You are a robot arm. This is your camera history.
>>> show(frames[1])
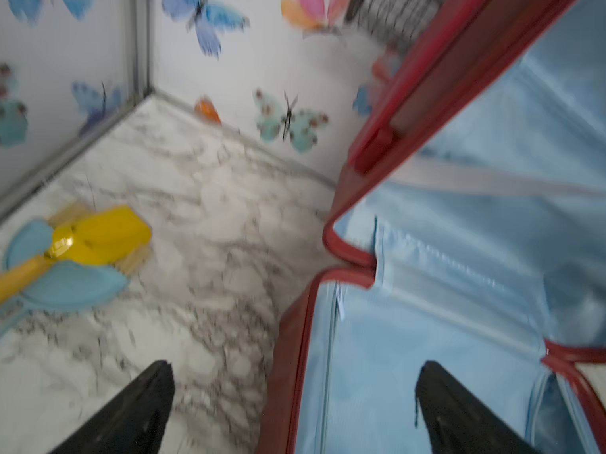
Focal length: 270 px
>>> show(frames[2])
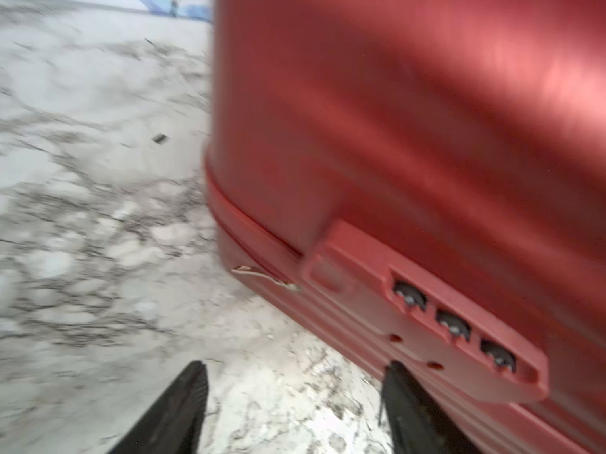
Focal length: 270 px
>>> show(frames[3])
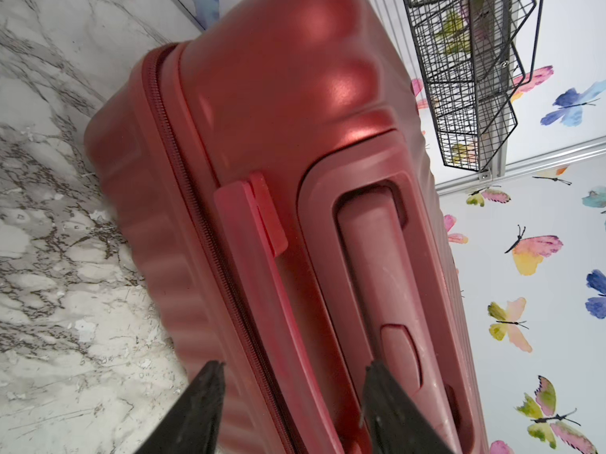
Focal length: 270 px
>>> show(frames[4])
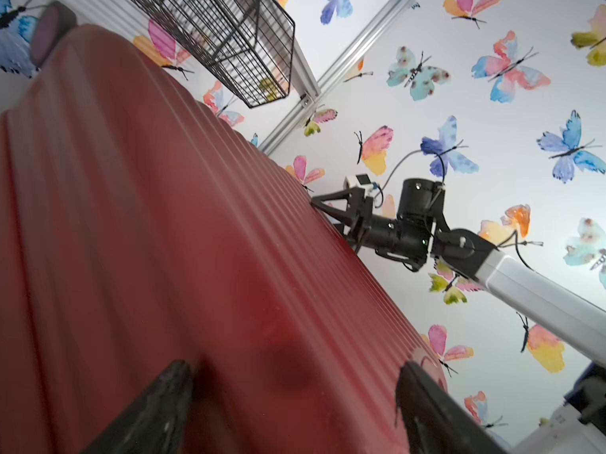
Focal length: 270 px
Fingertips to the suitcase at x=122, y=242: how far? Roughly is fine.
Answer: Around 94 mm to the suitcase at x=122, y=242.
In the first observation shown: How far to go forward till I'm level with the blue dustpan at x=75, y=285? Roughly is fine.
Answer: About 157 mm, forward only.
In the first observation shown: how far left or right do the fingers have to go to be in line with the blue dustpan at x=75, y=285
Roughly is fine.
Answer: Roughly 225 mm left.
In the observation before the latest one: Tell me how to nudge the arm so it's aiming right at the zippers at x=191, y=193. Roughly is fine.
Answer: Correction is 55 mm left and 34 mm up.
